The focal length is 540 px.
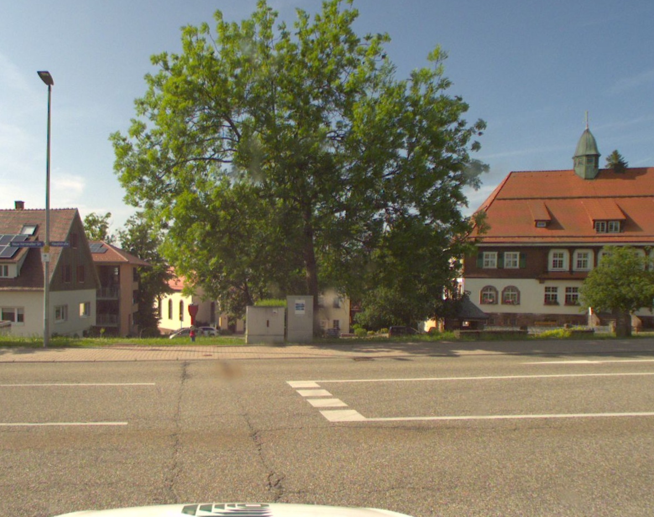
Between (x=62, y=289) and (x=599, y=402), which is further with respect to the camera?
(x=62, y=289)

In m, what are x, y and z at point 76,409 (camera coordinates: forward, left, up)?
(6.74, 3.47, -2.05)

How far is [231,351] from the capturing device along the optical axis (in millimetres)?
13949

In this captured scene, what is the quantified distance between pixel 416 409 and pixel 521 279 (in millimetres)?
56325

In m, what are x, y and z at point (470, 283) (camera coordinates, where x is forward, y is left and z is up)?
(61.26, -14.30, -2.78)

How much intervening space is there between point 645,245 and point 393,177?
173 ft

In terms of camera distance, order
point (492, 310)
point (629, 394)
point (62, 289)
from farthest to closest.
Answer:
point (492, 310) → point (62, 289) → point (629, 394)

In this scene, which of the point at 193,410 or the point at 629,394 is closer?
the point at 193,410

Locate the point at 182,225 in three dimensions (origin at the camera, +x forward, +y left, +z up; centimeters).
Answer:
(1642, 465, 104)

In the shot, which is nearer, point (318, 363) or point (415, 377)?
point (415, 377)

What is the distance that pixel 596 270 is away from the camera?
5273 cm

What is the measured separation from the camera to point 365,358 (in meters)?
13.5

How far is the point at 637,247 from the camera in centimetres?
5257

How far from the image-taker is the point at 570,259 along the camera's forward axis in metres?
61.1

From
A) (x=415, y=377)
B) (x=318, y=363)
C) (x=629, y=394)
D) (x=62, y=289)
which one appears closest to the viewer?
(x=629, y=394)

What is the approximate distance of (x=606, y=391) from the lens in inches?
377

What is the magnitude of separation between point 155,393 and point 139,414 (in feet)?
5.08

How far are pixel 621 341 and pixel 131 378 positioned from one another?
14816 millimetres

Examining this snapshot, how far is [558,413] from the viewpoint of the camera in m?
7.64

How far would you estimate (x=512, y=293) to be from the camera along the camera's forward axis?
61266mm

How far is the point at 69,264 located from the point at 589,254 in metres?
51.0

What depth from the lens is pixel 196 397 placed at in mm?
7968

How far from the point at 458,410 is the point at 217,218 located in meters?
10.6
